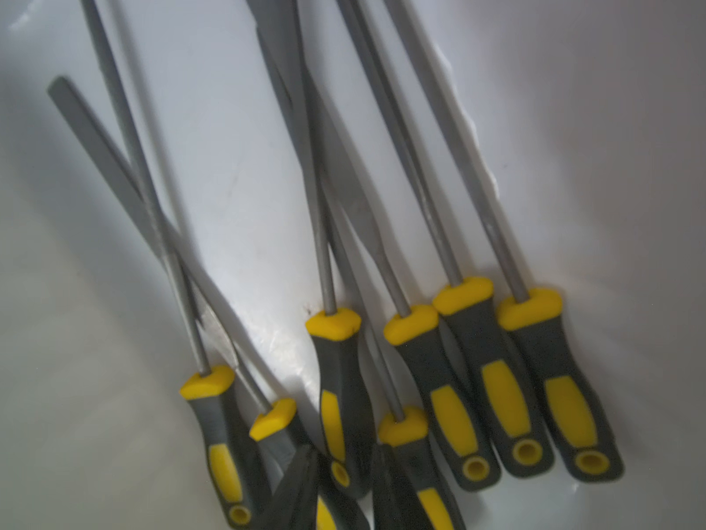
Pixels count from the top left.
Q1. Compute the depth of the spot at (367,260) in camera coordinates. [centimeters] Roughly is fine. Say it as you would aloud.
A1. Nine centimetres.

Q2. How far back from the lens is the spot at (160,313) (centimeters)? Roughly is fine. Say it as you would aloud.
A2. Ten centimetres.

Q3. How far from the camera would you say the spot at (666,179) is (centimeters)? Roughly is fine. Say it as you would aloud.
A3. Eight centimetres.

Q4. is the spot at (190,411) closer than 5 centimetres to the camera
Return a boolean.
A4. False

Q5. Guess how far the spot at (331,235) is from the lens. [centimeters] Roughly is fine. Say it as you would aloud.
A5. Nine centimetres.

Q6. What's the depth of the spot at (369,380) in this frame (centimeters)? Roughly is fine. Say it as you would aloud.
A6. Ten centimetres.

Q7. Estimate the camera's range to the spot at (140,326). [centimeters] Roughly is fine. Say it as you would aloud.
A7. Ten centimetres.

